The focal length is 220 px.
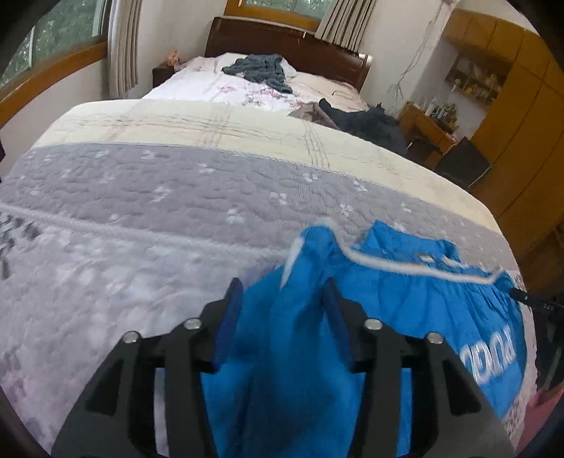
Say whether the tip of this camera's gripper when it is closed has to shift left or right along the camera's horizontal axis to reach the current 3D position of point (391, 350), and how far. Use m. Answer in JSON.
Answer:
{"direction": "right", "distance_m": 0.038}

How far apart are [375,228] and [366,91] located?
266.6cm

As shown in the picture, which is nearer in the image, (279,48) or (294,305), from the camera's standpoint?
(294,305)

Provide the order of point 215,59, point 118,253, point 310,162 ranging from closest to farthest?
point 118,253 < point 310,162 < point 215,59

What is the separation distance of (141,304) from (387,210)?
1.130 feet

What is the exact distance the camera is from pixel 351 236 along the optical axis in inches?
10.07

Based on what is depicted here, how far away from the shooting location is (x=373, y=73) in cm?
188.0

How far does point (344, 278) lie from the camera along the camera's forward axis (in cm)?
17.5

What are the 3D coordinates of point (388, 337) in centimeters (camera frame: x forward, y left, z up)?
(6.8, -4.0, -4.0)

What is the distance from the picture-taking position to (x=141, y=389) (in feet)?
0.149

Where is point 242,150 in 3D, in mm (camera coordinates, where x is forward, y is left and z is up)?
(295, 61, 121)

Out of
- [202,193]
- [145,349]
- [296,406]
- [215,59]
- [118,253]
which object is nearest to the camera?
[145,349]

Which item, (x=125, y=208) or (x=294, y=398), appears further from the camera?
(x=125, y=208)

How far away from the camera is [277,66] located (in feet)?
5.036

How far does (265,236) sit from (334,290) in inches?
4.76

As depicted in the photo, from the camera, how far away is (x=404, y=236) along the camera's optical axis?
0.245 meters

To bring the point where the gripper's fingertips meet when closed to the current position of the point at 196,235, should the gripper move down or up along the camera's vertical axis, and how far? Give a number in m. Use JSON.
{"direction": "up", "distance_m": 0.033}

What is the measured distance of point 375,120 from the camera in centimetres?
54.9

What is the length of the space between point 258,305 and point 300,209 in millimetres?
140

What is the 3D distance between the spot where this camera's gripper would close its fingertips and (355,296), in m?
0.072

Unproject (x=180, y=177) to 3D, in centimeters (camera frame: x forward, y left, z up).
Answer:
(23.0, 12.3, 6.6)

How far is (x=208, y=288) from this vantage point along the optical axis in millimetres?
170

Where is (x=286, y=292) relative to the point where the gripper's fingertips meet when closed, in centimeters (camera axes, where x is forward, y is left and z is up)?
(1.0, -0.2, -0.5)

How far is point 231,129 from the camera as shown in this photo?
32.4 centimetres

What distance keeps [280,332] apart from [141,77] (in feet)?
7.867

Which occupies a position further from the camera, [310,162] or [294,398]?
[310,162]

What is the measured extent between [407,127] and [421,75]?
0.828m
